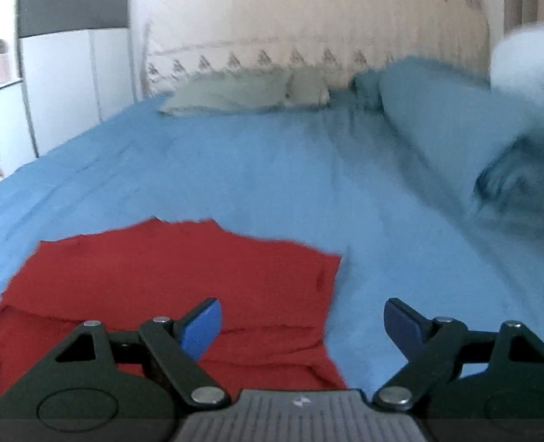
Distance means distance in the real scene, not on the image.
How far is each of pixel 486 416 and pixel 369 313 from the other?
0.275m

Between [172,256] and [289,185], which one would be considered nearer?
[172,256]

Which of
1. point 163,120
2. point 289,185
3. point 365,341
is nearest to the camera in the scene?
point 365,341

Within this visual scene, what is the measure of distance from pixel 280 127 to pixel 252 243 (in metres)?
0.589

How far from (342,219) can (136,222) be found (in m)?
0.326

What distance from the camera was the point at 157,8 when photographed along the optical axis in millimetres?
1388

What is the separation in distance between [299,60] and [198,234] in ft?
4.295

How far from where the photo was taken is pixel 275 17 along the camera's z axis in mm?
1370

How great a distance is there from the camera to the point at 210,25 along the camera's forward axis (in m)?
1.406

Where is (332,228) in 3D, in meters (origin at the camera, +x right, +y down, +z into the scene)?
(0.084, 0.011, 0.440)

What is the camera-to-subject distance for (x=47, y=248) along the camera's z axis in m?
0.423

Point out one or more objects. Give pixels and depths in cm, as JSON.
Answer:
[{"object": "garment", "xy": [167, 272], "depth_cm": 37.1}, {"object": "headboard", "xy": [317, 28], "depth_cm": 137.2}]

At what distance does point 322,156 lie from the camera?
69.0 cm

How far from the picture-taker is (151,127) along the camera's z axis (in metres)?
1.032

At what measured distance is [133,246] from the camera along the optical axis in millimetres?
425

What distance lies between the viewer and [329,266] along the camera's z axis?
360 mm

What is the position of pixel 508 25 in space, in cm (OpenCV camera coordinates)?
(113.7, -100.6, 103.6)

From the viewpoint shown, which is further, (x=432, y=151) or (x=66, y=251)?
(x=432, y=151)
